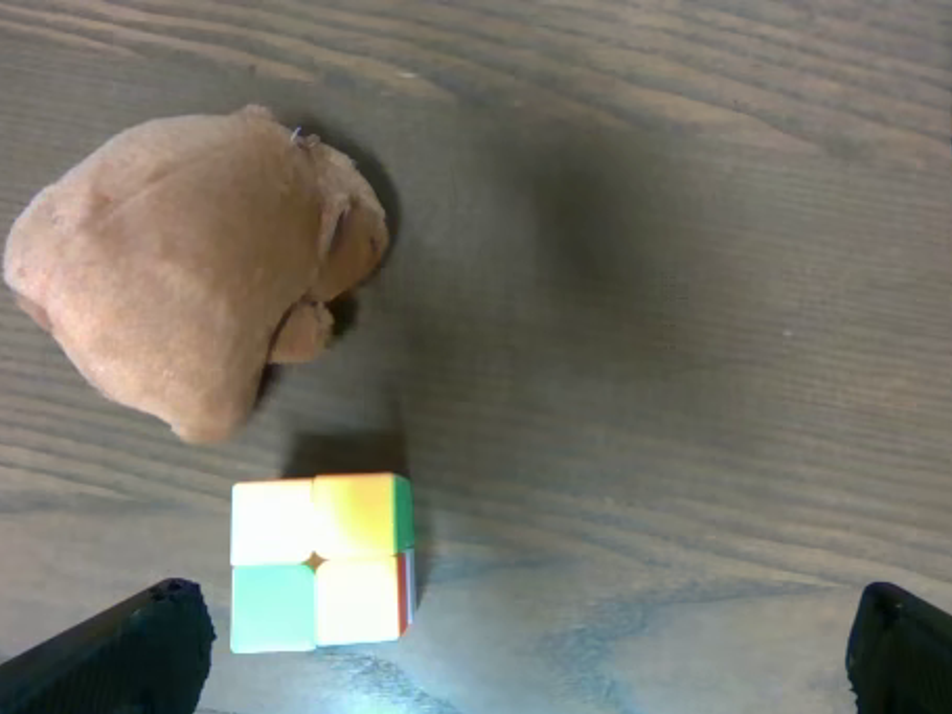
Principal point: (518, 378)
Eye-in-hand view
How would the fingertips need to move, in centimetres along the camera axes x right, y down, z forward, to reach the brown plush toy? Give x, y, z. -9.1, -6.9, 9.1
